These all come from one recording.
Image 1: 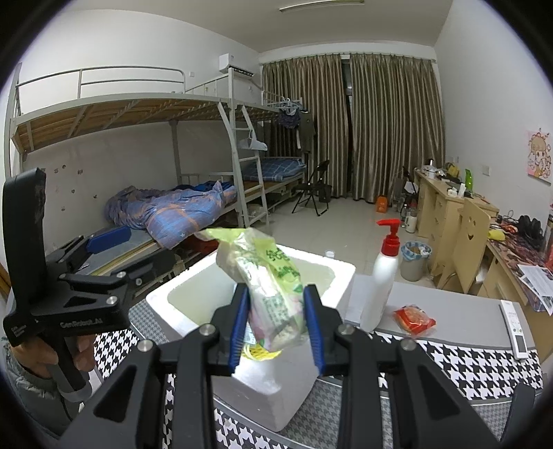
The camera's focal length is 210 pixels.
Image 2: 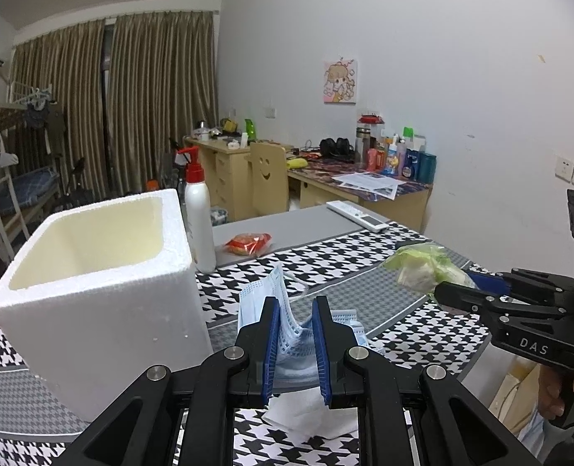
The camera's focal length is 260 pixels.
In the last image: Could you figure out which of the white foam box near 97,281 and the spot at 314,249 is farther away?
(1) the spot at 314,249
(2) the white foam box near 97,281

(1)

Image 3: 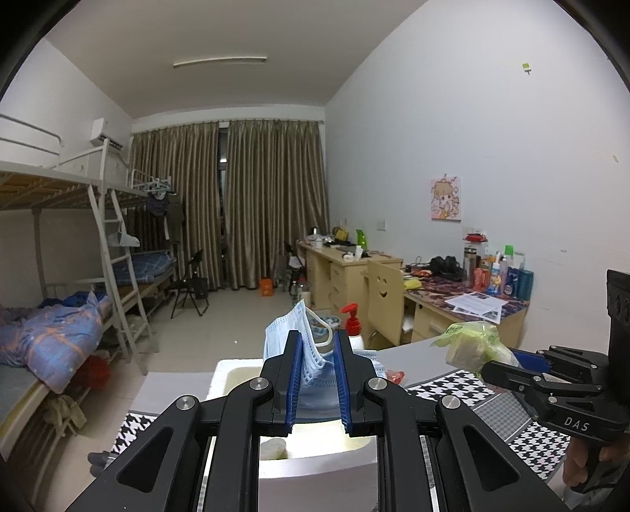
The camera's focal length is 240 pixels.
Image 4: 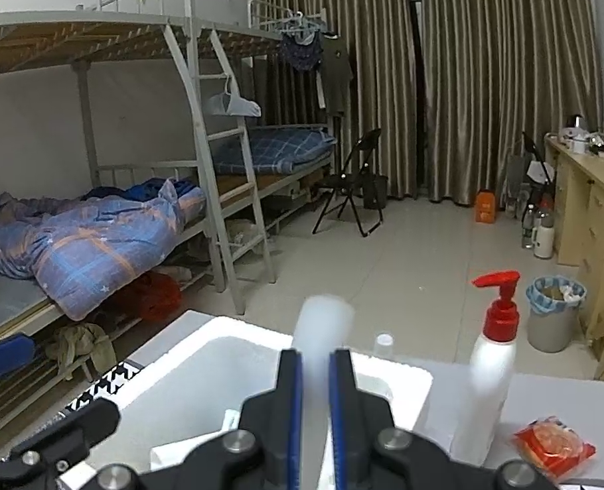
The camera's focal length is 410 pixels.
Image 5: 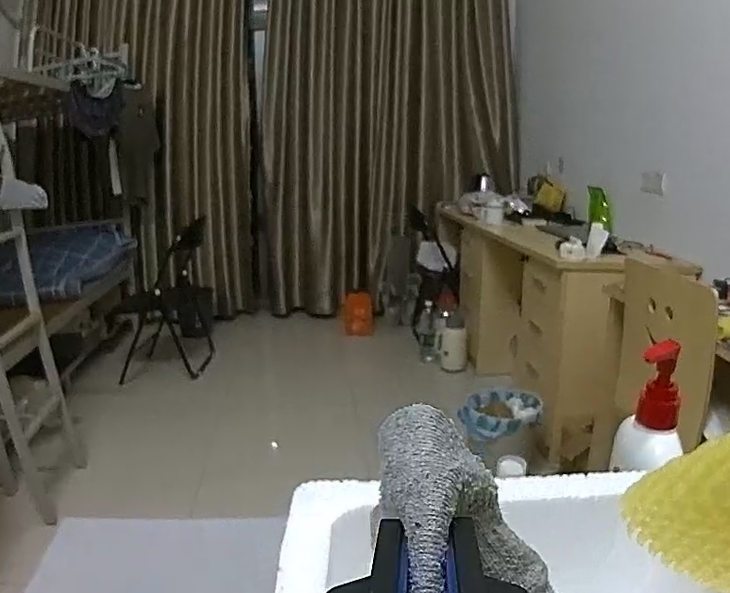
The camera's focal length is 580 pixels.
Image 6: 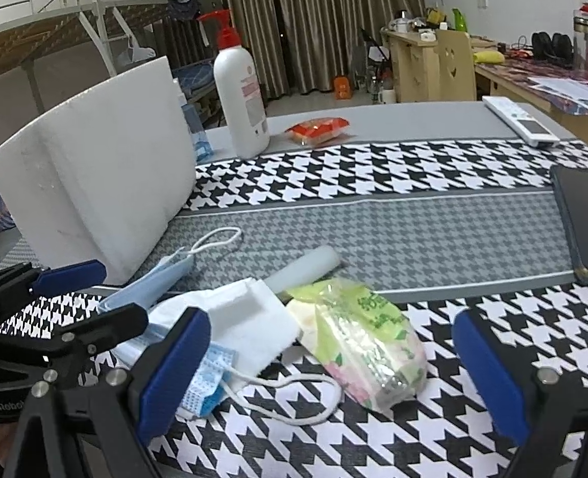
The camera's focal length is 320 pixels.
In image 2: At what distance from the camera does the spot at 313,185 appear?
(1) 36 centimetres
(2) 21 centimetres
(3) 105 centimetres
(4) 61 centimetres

(3)

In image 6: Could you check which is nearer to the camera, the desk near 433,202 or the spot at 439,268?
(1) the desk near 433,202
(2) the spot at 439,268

(2)

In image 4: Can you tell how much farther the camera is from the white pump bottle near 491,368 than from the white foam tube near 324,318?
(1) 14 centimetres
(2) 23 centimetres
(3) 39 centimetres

(1)

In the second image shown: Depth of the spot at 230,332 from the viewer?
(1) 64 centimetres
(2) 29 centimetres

(2)

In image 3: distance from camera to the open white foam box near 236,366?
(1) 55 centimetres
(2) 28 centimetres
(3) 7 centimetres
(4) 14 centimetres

(2)

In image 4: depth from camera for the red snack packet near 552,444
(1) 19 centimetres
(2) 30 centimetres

(2)

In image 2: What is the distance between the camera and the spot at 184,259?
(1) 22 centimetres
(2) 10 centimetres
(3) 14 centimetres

(3)

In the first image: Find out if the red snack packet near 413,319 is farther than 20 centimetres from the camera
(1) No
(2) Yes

(2)

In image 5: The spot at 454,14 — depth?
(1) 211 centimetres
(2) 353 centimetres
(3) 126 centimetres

(2)

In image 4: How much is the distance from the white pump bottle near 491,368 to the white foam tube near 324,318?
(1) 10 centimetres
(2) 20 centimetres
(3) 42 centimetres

(2)

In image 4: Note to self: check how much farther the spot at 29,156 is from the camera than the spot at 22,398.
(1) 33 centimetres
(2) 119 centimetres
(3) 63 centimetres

(3)

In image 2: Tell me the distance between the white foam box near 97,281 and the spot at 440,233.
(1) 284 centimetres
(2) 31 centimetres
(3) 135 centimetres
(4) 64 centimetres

(3)

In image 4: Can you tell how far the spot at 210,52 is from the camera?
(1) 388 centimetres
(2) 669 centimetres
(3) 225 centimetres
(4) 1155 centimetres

(3)

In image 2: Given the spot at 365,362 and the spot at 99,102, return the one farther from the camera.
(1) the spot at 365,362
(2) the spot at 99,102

(2)

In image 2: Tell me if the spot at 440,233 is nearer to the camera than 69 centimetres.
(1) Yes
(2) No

(2)

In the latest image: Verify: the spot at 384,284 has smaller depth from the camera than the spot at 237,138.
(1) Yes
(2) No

(1)

